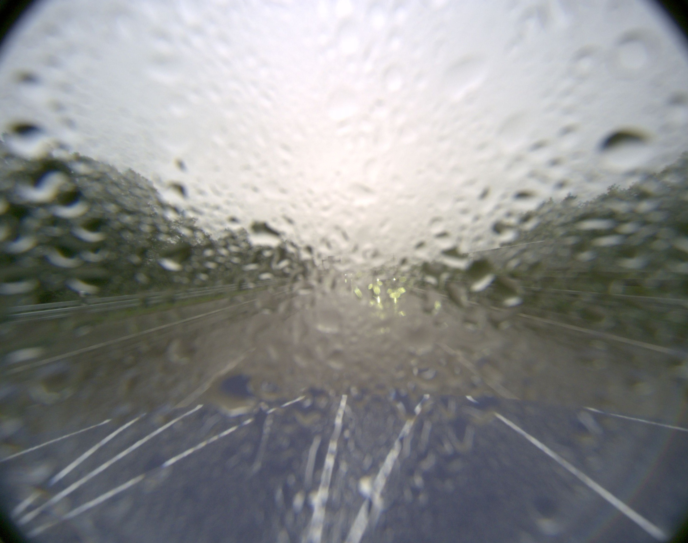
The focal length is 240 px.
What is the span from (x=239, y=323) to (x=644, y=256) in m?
37.0

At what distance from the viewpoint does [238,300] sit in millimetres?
16450

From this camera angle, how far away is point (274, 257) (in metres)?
71.2

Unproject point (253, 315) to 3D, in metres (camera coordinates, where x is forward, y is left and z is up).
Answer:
(9.94, 3.79, -1.70)

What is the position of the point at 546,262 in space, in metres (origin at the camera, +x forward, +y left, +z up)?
(24.02, -20.01, 1.21)

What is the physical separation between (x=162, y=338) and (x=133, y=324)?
3482mm

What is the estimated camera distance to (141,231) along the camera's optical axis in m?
25.5

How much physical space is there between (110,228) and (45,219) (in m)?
3.58

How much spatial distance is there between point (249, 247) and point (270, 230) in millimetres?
20106

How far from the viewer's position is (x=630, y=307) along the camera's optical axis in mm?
5760

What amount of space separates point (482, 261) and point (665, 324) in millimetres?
34201

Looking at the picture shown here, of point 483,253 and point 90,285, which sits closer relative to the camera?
point 90,285

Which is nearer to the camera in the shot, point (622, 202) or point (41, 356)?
point (41, 356)

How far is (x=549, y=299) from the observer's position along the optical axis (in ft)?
26.6

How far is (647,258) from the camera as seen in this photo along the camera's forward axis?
24365mm

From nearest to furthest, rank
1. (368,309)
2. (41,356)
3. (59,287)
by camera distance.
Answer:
(41,356), (368,309), (59,287)

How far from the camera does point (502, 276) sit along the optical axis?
11.6 metres

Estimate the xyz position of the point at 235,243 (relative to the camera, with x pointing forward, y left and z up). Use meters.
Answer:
(47.62, 21.73, 6.07)

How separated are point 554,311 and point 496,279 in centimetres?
374

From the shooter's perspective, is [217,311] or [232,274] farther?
[232,274]

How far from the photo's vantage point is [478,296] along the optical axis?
12.1 m

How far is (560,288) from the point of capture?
8.42m

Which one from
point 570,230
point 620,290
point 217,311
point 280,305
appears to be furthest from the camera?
point 570,230
